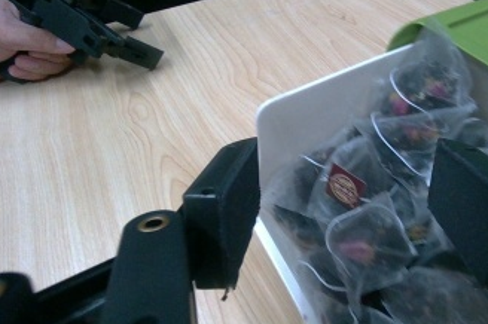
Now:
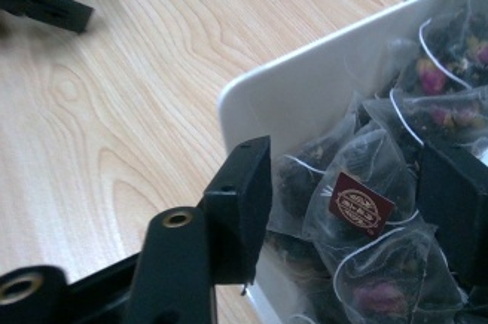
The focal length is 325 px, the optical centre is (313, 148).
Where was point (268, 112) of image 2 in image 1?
[288, 124]
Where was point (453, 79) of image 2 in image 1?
[413, 106]
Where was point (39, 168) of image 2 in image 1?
[119, 167]
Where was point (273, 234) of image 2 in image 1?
[287, 212]
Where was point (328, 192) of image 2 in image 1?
[325, 179]
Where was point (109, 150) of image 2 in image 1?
[169, 157]
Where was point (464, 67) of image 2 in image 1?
[422, 98]
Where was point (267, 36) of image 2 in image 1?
[294, 74]
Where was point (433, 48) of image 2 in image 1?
[399, 85]
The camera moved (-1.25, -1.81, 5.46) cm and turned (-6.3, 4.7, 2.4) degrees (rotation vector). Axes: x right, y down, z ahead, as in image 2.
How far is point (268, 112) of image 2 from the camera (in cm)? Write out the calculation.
Match in image 1: (288, 124)
Lens distortion: small
Corrected for the turn = (288, 124) rotated by (6.3, -4.7, -2.4) degrees = (259, 89)
Disparity in y = 89 − 112 = -23 px
Pixels from centre = 89 − 148 = -59 px
Depth = (focal length × move down − pixels from centre × move ahead) ÷ disparity = (325 × (-1.81) − (-59) × 5.46) ÷ (-23) = (-588.25 − (-322.14)) ÷ (-23) = -266.11 ÷ (-23) = 11.6 cm
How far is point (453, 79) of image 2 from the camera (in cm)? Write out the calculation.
Match in image 1: (413, 106)
Lens distortion: small
Corrected for the turn = (413, 106) rotated by (6.3, -4.7, -2.4) degrees = (384, 67)
Disparity in x = 384 − 453 = -69 px
Pixels from centre = 384 − 313 = 71 px
Depth = (focal length × move right − pixels from centre × move ahead) ÷ disparity = (325 × (-1.25) − 71 × 5.46) ÷ (-69) = (-406.25 − 387.66) ÷ (-69) = -793.91 ÷ (-69) = 11.5 cm
